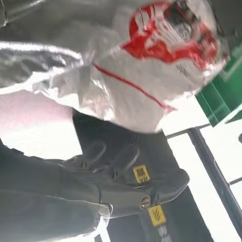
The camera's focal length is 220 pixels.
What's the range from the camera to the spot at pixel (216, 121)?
The camera is 45.4 cm from the spot at pixel (216, 121).
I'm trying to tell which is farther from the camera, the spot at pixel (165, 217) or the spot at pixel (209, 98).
It would be the spot at pixel (209, 98).
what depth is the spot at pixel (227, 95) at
Around 40.9 cm.
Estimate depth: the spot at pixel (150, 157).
About 34.5 cm from the camera.
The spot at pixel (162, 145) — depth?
Maybe 35.7 cm.
